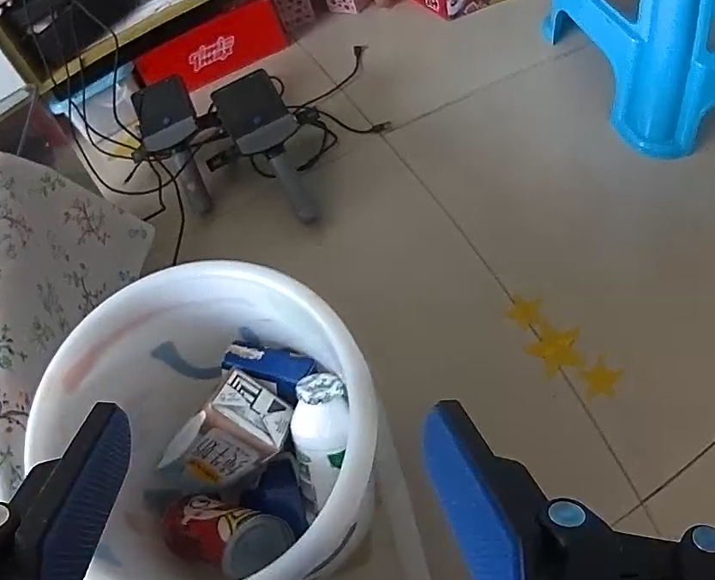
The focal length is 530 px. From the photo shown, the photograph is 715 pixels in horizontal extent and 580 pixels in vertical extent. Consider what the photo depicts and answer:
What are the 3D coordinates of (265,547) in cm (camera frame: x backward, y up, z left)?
(-27.9, -15.1, 4.9)

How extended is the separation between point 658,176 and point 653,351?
26.3 centimetres

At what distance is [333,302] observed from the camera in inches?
24.62

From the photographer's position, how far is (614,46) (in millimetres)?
617

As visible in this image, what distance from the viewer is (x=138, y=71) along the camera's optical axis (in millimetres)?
854

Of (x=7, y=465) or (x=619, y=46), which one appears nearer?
(x=7, y=465)

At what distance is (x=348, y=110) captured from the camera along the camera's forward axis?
0.803 meters

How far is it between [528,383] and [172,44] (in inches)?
31.38

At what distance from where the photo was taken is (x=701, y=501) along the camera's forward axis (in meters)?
0.421

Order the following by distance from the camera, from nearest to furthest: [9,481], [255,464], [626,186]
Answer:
1. [9,481]
2. [255,464]
3. [626,186]

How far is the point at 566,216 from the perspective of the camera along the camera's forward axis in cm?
62.8

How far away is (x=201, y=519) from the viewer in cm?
28.6

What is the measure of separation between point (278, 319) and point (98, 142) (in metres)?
0.736

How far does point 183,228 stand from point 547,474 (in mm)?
578

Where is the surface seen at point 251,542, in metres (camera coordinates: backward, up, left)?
(-0.276, -0.146, 0.057)

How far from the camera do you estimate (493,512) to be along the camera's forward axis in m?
0.080

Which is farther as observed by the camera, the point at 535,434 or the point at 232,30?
the point at 232,30

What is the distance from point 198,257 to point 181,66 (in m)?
0.416

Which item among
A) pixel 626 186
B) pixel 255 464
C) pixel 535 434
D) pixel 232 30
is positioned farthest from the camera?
pixel 232 30

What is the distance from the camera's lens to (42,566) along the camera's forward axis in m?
0.059

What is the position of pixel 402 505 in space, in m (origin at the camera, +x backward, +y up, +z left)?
(-0.376, -0.162, -0.038)

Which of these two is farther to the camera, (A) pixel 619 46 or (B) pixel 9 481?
(A) pixel 619 46

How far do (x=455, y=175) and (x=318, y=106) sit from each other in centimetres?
27.5
